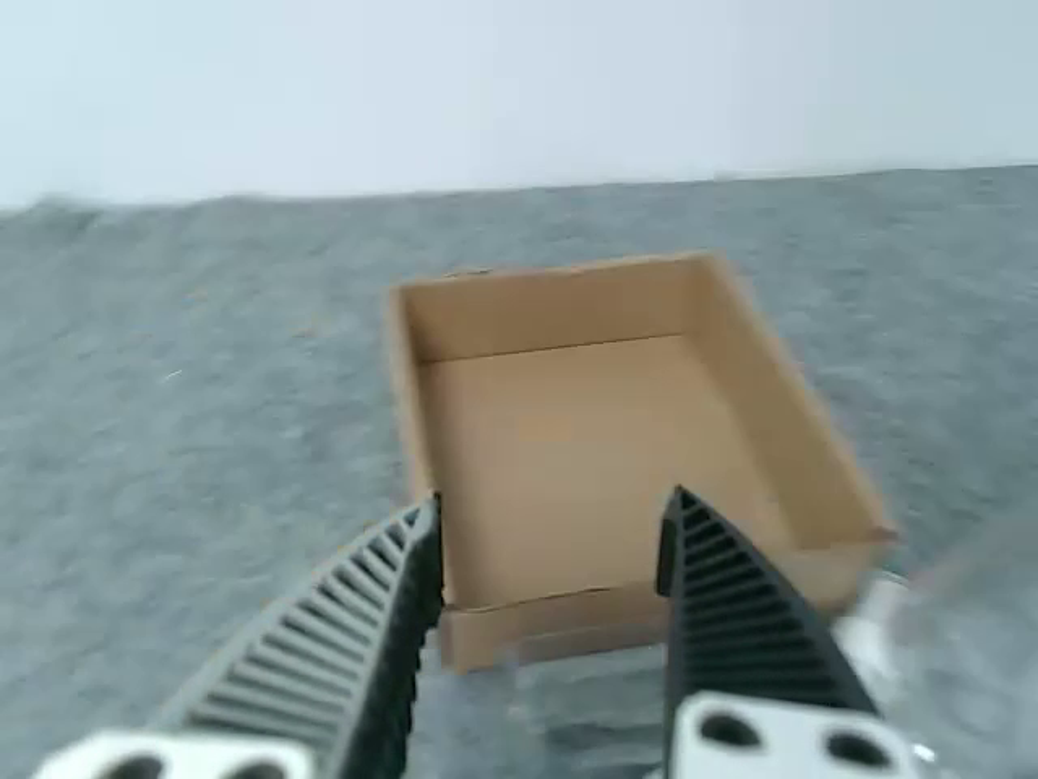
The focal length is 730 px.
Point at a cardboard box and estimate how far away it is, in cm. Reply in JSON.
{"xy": [568, 393], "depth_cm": 34.4}
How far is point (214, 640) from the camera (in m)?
0.265
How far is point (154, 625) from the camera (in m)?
0.268
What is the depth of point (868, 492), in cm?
24.9
